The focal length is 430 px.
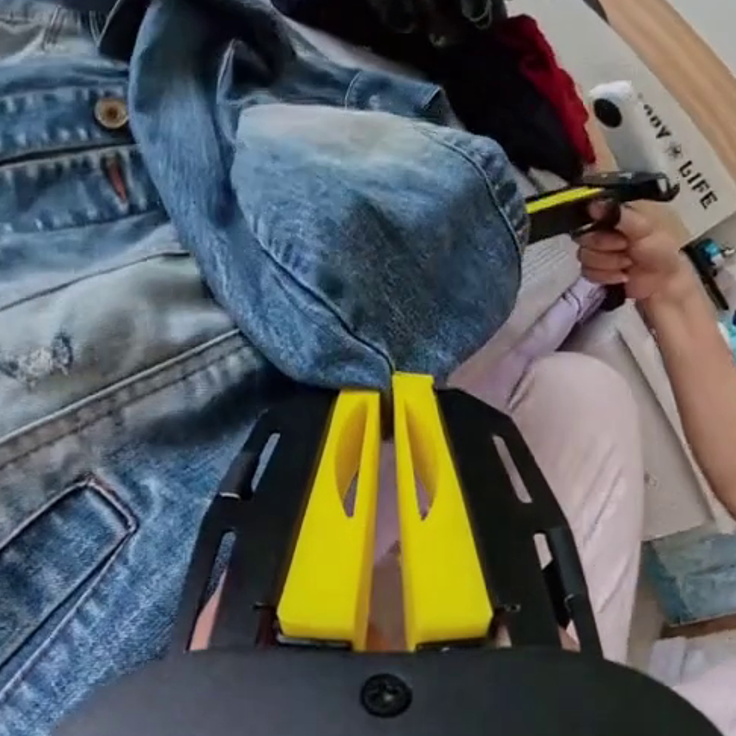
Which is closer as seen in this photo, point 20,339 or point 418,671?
point 418,671

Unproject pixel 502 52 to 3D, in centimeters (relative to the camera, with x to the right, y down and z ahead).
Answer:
(23.6, -57.6, 62.4)

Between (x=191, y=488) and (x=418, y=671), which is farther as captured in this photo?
(x=191, y=488)

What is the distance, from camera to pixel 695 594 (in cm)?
150.6

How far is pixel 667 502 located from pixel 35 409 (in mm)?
1081

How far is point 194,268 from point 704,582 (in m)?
2.350

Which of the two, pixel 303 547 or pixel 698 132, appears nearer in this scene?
pixel 303 547

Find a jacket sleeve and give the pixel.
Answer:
[344, 226]

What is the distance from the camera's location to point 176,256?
20.3cm

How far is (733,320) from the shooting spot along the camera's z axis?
85.0 cm

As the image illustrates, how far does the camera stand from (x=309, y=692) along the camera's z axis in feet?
0.151

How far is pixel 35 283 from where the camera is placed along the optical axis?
15.9 centimetres

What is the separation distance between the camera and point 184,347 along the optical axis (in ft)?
0.581

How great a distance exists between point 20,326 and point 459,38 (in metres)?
0.877

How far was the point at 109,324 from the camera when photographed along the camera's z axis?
166 millimetres

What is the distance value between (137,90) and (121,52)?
3.54 inches

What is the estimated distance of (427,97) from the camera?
0.448m

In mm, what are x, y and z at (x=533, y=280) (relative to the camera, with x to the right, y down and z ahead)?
(226, -119, 546)
